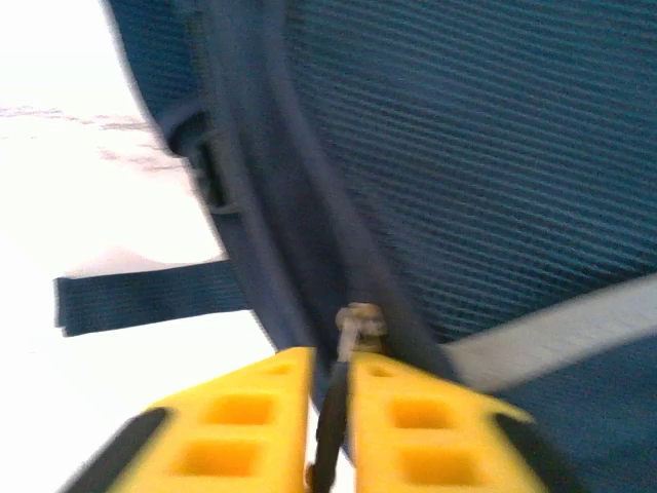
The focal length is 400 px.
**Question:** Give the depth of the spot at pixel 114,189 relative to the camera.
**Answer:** 19.8cm

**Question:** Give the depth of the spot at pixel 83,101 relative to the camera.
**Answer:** 20.0cm

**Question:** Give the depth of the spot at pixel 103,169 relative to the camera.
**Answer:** 19.9cm

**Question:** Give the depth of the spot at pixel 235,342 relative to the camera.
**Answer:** 19.0cm

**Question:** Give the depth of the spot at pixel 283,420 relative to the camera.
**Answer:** 6.3cm

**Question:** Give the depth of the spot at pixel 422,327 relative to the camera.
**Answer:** 9.2cm

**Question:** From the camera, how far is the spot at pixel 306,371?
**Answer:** 8.0cm

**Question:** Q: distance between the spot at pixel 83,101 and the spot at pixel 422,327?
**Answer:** 20.3cm

